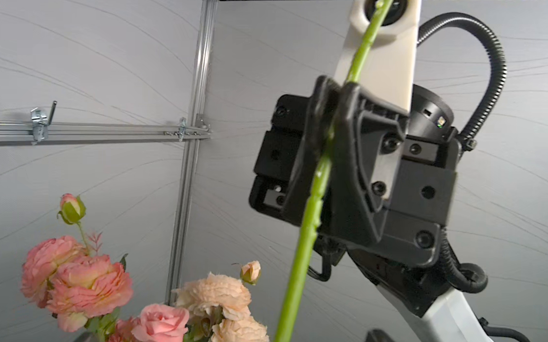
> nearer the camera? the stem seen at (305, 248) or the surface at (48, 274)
the stem seen at (305, 248)
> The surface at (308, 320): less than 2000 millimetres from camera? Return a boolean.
true
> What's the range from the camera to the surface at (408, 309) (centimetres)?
30.5 centimetres
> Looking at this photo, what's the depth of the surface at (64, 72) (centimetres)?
59.8 centimetres
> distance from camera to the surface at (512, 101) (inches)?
27.2 inches
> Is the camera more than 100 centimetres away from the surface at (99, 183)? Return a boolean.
false
